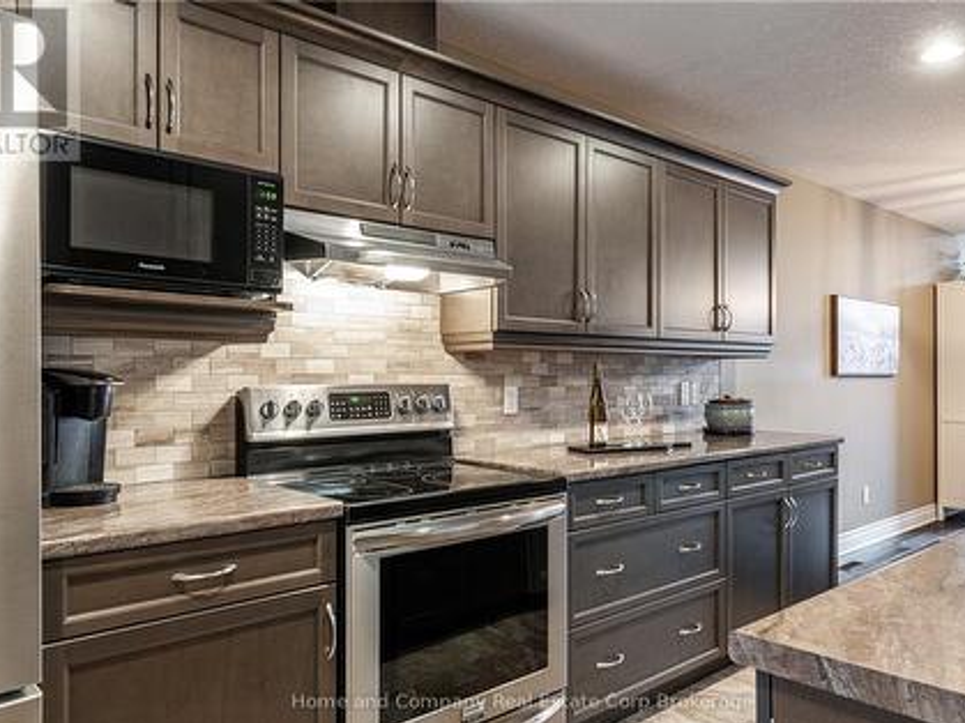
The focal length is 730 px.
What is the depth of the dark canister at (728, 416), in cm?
368.6
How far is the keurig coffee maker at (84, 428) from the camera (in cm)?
175.6
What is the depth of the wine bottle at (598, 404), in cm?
317.6
